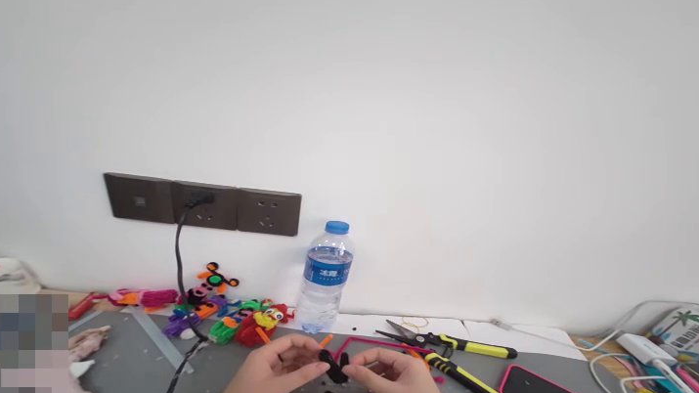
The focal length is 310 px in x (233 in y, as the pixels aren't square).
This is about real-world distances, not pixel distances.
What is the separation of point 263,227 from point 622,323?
0.646 metres

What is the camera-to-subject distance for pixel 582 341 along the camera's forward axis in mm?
485

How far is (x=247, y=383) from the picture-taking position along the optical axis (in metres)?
0.268

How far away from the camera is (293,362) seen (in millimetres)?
327

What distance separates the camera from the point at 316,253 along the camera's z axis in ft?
1.307

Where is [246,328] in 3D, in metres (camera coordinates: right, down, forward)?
(-0.141, 0.239, 0.384)

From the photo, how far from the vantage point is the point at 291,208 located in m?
0.413

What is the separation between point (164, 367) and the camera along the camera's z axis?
13.48 inches

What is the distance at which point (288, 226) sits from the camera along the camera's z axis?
423 mm

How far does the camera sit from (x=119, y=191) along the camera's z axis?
0.399 meters

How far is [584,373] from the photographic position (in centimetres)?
40.7

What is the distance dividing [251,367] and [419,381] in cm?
16.8

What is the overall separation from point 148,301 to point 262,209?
26.3 cm

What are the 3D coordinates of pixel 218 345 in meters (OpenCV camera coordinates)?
(-0.180, 0.270, 0.382)

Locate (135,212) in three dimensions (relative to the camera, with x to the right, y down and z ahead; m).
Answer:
(-0.295, 0.031, 0.413)
